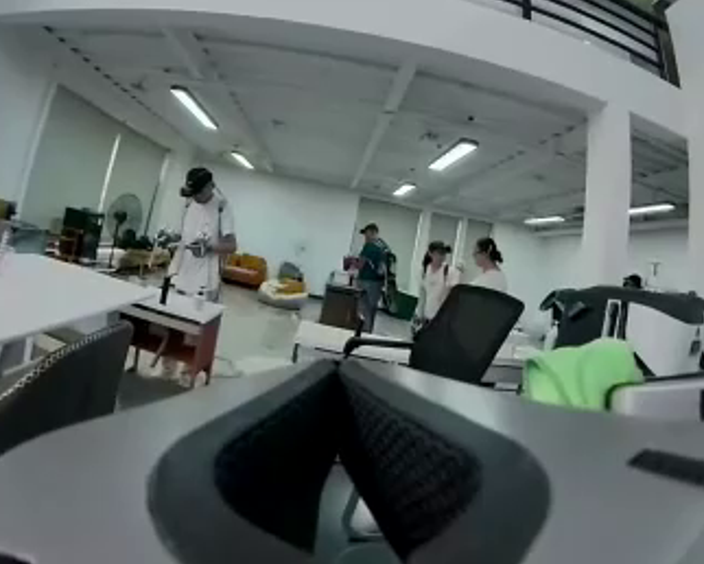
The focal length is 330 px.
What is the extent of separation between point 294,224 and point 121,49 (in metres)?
4.141

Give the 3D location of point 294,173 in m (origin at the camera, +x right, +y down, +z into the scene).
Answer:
(-1.103, -2.046, 5.988)

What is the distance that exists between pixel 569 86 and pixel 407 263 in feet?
15.159

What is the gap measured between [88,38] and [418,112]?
3.757m

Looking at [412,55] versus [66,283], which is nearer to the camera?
[66,283]

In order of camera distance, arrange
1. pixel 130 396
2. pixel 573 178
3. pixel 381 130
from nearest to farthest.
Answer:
1. pixel 130 396
2. pixel 381 130
3. pixel 573 178

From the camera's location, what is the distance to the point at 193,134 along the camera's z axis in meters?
5.240

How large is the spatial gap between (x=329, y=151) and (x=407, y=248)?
237.0 cm

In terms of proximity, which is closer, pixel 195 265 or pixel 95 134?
pixel 195 265

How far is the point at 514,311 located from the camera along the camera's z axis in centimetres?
122.6

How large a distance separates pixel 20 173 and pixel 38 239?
2.868ft

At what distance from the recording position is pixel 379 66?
240.8 centimetres

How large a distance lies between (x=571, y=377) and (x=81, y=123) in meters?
5.348

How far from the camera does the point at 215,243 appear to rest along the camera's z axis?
226.0cm

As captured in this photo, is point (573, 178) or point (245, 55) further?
point (573, 178)

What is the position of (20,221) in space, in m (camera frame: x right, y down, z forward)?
(-3.664, -0.456, 2.644)

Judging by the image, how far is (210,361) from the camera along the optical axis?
2212 millimetres

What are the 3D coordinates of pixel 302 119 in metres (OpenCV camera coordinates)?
(-0.644, -2.147, 3.979)

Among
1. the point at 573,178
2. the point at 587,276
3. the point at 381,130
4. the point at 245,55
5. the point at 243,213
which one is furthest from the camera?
the point at 243,213

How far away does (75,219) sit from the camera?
3.415m

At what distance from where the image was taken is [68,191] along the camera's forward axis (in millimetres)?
3504

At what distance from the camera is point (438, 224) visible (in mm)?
6167

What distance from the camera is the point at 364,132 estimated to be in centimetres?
406.8
